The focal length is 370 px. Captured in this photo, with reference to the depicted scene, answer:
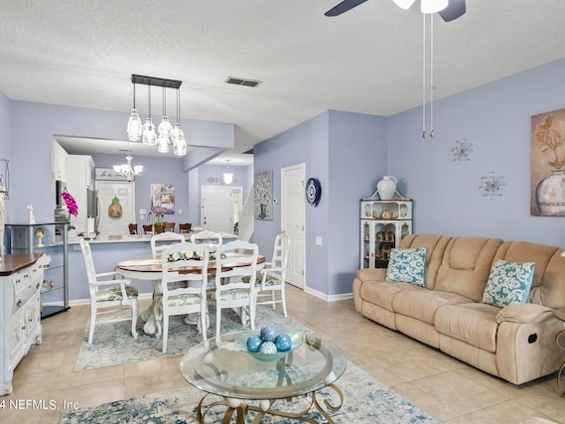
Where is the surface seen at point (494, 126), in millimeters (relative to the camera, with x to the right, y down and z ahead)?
(2355, -946, 4018)

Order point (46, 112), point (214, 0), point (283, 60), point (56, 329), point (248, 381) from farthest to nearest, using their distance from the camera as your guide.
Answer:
1. point (46, 112)
2. point (56, 329)
3. point (283, 60)
4. point (214, 0)
5. point (248, 381)

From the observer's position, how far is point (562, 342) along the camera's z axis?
113 inches

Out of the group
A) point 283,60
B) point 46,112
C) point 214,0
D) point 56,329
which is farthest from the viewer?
point 46,112

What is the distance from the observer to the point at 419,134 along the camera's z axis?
505 centimetres

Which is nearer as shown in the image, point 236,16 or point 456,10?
point 456,10

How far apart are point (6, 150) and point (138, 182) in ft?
17.2

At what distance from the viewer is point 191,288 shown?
3470mm

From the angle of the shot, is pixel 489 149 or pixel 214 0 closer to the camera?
pixel 214 0

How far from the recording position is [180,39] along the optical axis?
9.83 feet

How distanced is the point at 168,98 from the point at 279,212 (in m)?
3.04

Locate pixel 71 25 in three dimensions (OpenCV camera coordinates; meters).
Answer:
(-1.58, -1.40, 2.76)

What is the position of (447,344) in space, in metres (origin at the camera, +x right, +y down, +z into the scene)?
(1.44, 1.16, 3.18)

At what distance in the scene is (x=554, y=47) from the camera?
3.16 metres

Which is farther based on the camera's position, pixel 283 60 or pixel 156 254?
pixel 156 254

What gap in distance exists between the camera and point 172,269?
3.65m

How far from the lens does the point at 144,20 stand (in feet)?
8.87

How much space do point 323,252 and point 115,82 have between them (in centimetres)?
343

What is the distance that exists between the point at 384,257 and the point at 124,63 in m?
3.97

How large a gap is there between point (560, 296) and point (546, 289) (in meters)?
0.11

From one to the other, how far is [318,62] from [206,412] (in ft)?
9.94

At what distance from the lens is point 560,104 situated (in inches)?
135

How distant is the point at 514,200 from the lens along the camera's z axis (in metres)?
3.81
